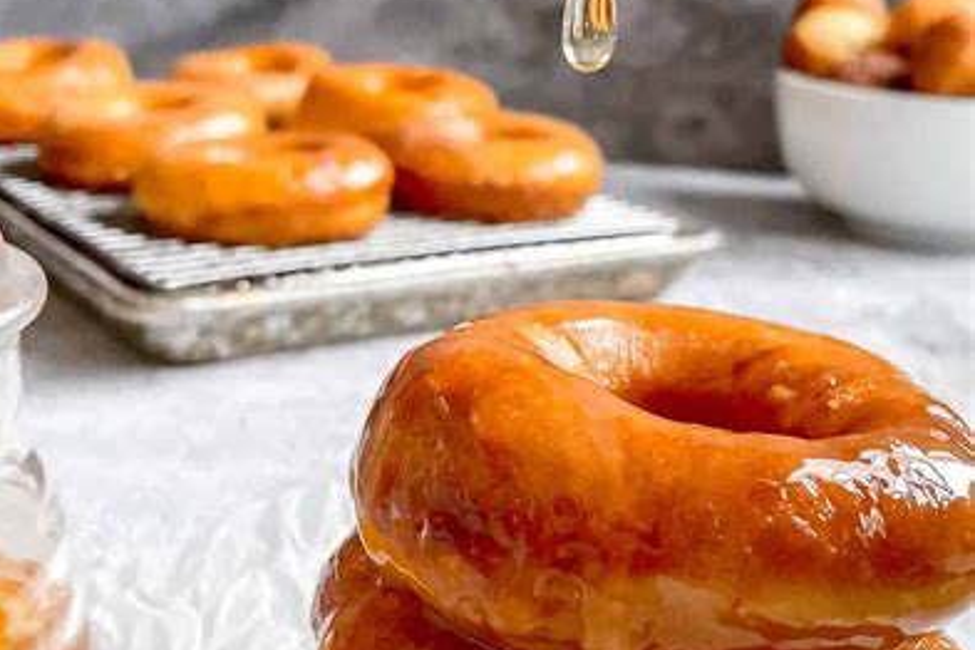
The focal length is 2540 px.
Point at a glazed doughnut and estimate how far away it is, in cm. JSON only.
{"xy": [266, 189], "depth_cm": 89.6}
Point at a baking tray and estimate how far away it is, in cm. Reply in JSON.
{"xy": [303, 279], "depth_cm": 87.1}
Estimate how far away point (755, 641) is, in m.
0.528
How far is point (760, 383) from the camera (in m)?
0.573
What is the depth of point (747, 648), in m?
0.528
